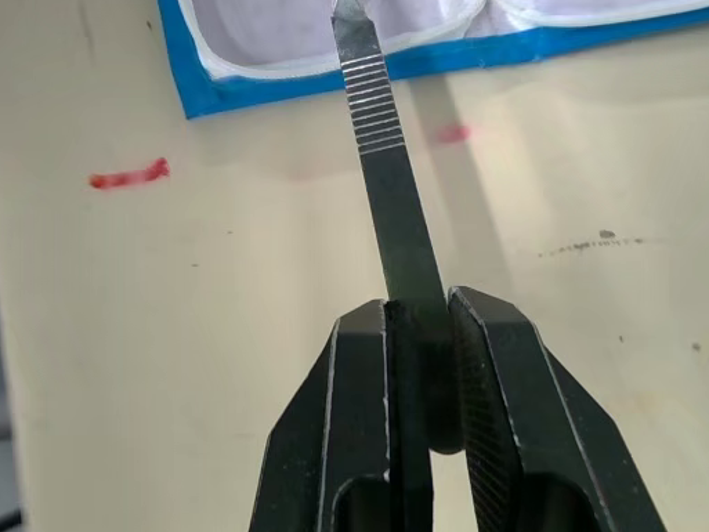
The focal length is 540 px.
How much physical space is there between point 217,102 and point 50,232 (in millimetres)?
57

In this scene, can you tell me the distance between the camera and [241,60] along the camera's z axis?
15.1cm

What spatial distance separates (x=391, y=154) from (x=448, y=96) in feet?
0.194

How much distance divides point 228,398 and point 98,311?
0.135ft

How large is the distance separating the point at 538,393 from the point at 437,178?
0.097 metres

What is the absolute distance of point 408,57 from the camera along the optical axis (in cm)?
15.5

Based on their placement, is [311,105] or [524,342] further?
[311,105]

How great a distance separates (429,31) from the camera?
0.156 m

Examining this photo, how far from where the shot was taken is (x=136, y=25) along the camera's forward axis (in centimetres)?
15.6

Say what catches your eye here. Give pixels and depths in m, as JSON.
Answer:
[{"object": "slender flat-handled instrument", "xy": [377, 155], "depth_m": 0.108}]

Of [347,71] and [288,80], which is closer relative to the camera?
[347,71]

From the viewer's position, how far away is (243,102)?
0.497ft

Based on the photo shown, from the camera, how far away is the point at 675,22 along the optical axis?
0.534 feet

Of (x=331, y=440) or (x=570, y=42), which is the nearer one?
(x=331, y=440)

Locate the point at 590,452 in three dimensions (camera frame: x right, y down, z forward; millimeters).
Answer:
(27, 21, 61)

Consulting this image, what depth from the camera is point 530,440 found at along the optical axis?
6.0cm

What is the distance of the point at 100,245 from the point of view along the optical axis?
0.483 ft

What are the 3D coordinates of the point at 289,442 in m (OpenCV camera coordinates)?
(-0.008, 0.021, 0.064)
